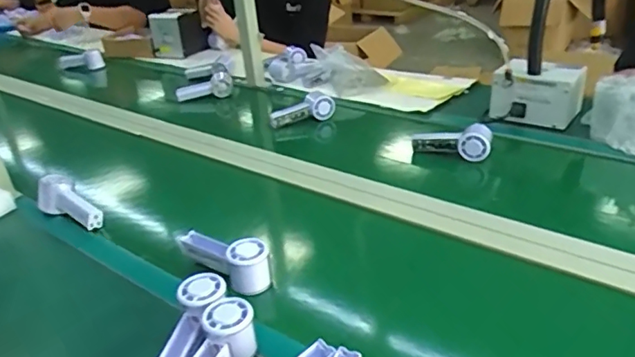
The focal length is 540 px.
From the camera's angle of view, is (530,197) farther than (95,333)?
Yes

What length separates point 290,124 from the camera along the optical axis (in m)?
1.34

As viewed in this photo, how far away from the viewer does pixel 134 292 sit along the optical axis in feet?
2.53

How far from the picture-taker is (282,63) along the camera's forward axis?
5.186 feet

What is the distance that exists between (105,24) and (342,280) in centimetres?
150.4

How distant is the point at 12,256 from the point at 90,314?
279mm

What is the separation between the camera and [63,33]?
2.27m

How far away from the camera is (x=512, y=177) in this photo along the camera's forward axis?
1.28 m

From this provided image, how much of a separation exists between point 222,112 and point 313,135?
0.38m

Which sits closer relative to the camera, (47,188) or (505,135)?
(47,188)

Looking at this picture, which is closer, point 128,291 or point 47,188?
point 128,291

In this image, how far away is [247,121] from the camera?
1.68 metres

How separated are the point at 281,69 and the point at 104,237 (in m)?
0.81

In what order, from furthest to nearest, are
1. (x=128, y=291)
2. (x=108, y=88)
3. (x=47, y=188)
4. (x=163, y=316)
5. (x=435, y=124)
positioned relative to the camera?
(x=108, y=88)
(x=435, y=124)
(x=47, y=188)
(x=128, y=291)
(x=163, y=316)

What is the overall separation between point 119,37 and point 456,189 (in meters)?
1.52

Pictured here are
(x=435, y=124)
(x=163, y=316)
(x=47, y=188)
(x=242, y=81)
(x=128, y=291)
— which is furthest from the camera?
(x=242, y=81)

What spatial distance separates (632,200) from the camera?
3.576 ft

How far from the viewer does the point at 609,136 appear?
1.06m

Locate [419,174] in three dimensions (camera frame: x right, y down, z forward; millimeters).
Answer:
(217, -8, 1149)

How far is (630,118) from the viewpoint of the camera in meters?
0.98

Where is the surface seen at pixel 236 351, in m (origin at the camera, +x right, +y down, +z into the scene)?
(-0.091, 0.195, 0.610)

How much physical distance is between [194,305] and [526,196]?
0.93 meters

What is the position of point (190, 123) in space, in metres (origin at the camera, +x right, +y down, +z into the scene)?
(-0.395, -0.171, 1.682)
